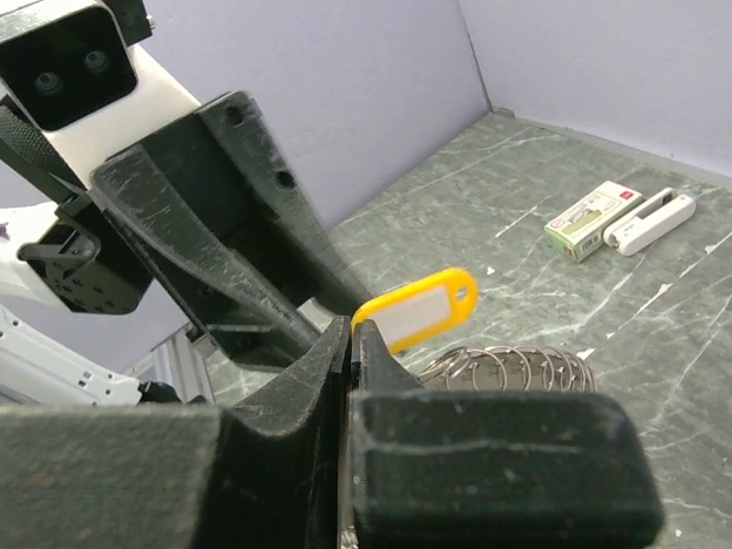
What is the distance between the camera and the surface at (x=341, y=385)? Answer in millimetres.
94 mm.

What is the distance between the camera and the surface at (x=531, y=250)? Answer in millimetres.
628 mm.

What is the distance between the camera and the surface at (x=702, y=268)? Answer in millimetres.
503 mm.

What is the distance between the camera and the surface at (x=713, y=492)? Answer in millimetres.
374 mm.

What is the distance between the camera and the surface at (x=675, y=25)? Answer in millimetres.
515 mm.

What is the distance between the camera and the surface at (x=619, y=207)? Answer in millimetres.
564 mm.

